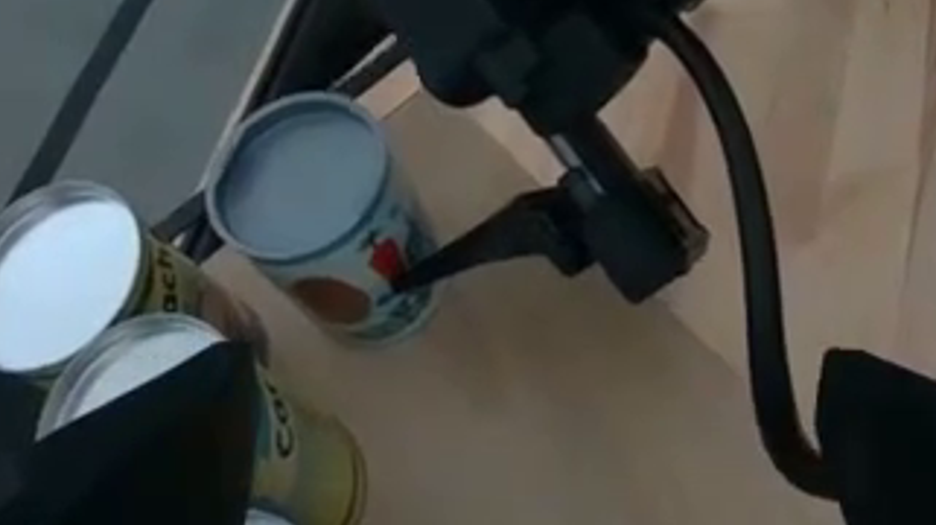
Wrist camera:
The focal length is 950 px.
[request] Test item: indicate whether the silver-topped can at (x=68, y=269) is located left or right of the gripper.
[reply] Left.
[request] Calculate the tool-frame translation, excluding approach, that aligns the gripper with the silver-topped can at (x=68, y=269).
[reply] Left: 13.9 cm, down: 5.7 cm.
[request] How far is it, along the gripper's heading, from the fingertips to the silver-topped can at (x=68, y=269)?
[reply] 18.0 cm.
